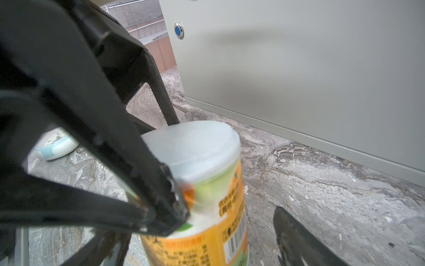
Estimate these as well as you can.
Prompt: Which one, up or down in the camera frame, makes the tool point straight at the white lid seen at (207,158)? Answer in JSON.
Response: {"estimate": "up"}

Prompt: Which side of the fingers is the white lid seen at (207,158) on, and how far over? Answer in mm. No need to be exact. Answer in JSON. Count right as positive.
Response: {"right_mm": 3}

